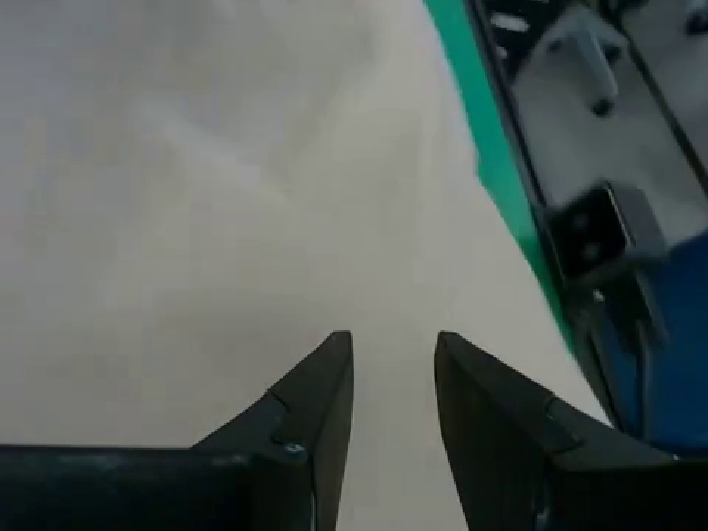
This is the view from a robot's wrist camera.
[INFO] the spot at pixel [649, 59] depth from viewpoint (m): 2.154
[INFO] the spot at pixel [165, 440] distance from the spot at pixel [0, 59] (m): 0.156
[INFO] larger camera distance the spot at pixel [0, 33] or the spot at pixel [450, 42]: spot at pixel [450, 42]
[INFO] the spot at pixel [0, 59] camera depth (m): 0.176
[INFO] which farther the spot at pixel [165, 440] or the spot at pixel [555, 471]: spot at pixel [165, 440]
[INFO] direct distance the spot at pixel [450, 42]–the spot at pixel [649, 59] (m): 2.308
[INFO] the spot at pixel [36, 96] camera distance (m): 0.177
